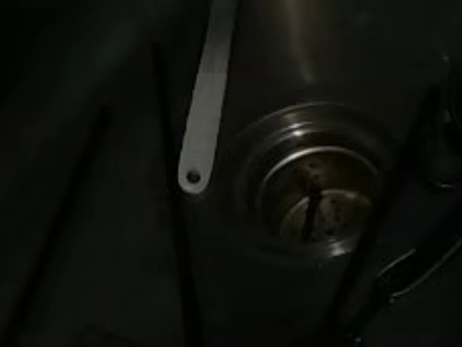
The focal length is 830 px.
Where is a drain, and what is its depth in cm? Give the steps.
Position in the image: (315, 159)
Endpoints: (238, 176), (380, 183)
Apparent size = √((380 − 238)² + (183 − 176)²) = 142 px
Physical size ≈ 7.4 cm
Distance = focal length × physical size ÷ apparent size = 830 × 7.4 ÷ 142 = 43.3 cm
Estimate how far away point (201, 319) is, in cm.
38.5
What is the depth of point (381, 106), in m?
0.46
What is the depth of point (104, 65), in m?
0.47
